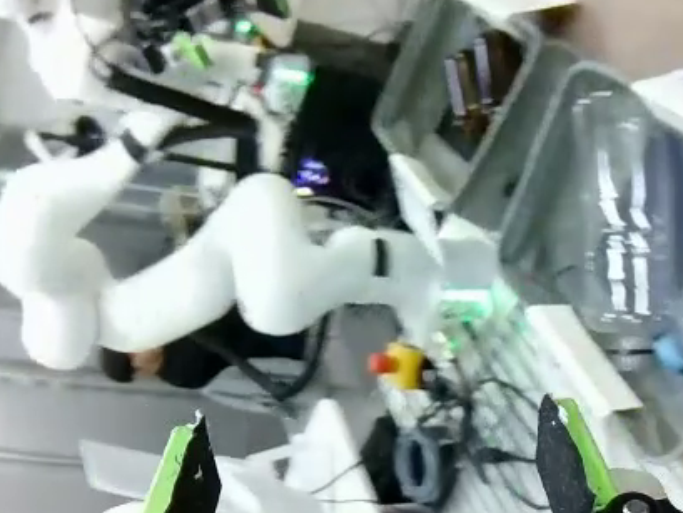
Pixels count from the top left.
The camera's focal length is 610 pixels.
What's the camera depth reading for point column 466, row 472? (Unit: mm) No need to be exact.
815 millimetres
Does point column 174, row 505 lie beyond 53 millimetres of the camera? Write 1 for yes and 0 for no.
1
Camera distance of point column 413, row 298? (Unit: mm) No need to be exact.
880 millimetres
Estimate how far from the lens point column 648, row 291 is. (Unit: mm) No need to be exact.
471 millimetres
